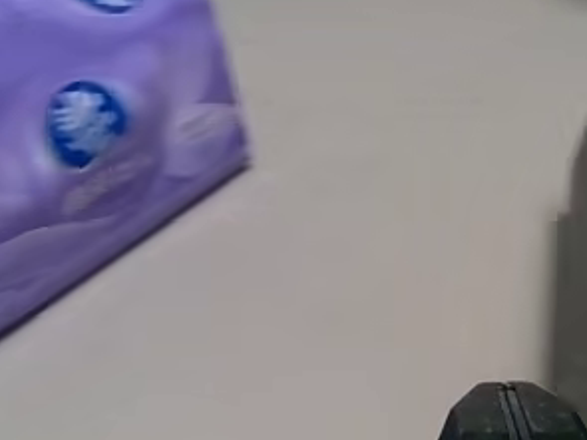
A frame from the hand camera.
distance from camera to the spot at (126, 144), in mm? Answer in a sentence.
From where the picture was taken, the spot at (126, 144) is about 238 mm away.
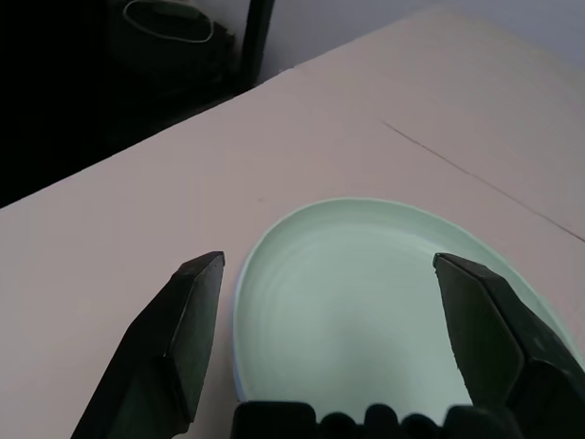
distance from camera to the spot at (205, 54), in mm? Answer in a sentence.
From where the picture was taken, the spot at (205, 54) is about 1659 mm away.
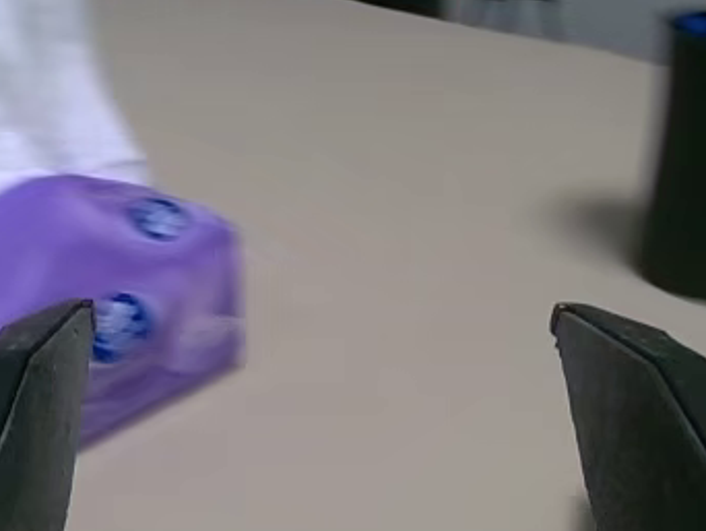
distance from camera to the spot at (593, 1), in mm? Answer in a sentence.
From where the picture was taken, the spot at (593, 1) is about 2448 mm away.
